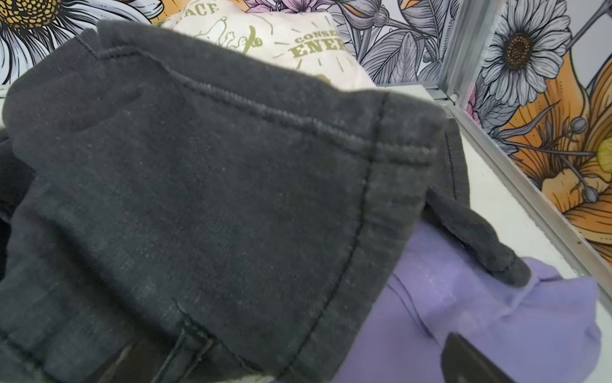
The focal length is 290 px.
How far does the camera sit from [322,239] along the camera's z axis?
3.65 inches

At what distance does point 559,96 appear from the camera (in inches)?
12.38

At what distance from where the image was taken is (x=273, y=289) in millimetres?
108

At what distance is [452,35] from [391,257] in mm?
443

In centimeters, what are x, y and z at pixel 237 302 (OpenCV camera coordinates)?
(-2.6, 3.8, 10.9)

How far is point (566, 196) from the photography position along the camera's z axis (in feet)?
1.044

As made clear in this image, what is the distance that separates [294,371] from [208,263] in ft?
0.160

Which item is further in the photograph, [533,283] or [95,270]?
[533,283]

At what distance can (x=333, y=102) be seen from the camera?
7.0 cm

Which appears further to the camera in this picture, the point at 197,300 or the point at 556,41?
the point at 556,41

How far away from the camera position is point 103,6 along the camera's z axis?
34.9 cm

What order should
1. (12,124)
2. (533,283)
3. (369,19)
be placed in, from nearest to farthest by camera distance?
(12,124)
(533,283)
(369,19)

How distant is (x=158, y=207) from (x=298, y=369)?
0.074m

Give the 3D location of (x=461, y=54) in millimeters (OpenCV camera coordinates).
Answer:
(221, -184, 421)

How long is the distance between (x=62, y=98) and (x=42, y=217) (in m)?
0.050

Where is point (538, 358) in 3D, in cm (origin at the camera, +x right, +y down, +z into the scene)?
(11.9, 8.0, 15.6)

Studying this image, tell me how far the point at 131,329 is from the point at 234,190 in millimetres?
60

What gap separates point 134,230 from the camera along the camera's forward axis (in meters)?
0.100

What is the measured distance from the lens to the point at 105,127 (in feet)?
0.351

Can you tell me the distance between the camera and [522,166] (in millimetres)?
370

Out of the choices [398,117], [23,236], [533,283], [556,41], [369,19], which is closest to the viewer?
[398,117]

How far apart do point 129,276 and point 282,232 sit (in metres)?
0.063

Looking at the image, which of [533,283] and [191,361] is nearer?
[191,361]
